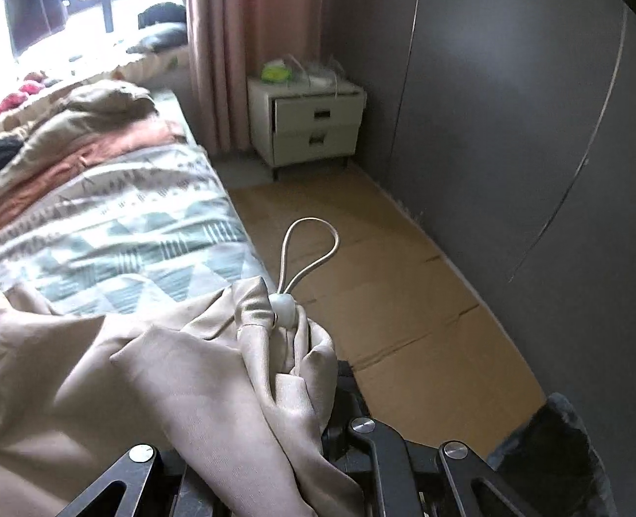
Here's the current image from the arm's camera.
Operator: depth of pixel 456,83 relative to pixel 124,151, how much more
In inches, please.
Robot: Roughly 7.3 in.
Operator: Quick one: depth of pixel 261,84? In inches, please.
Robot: 44.4 in from the camera.
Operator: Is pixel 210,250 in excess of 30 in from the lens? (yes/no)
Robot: No
